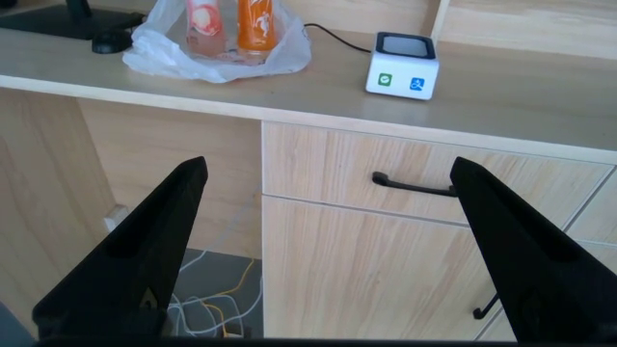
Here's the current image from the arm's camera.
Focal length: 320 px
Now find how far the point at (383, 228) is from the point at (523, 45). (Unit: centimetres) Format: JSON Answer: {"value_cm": 63.7}
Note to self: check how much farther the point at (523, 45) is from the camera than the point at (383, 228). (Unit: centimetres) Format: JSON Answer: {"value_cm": 25.7}
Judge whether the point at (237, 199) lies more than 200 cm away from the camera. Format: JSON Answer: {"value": false}
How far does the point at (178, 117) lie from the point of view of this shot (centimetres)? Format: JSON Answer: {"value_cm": 102.4}
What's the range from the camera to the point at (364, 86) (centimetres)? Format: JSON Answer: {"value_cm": 51.4}
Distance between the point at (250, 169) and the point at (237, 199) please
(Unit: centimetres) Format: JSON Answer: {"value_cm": 16.0}
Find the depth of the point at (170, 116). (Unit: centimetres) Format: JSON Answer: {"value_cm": 102.4}
